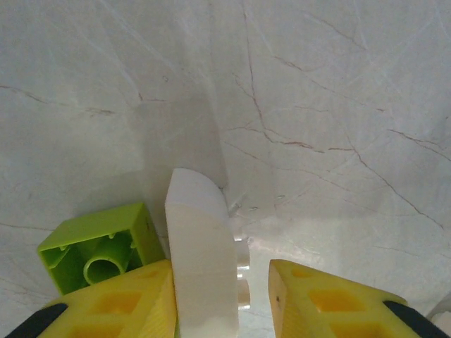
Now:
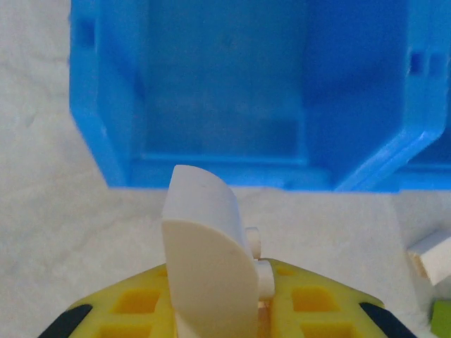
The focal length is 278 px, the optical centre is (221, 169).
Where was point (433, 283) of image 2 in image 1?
out of view
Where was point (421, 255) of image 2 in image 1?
out of view
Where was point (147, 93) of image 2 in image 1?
out of view
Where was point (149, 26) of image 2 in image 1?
out of view
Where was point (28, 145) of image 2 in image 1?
out of view
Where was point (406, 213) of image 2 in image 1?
out of view
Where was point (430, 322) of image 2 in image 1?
out of view
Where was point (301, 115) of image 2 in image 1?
out of view
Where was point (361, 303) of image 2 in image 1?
on the gripper
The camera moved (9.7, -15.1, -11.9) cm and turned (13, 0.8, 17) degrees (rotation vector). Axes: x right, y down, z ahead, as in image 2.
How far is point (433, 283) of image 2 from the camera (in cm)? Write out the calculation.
In image 1: out of view, so can't triangulate
Depth by eye: about 24.3 cm
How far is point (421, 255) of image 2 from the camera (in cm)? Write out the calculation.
In image 1: out of view, so can't triangulate
Depth by eye: about 24.1 cm
